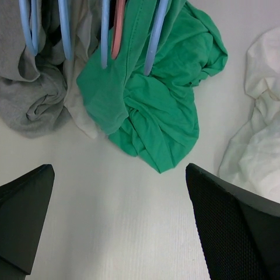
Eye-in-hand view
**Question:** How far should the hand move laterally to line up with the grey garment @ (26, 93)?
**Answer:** 148 millimetres to the left

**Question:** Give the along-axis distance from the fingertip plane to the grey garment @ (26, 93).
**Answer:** 209 millimetres

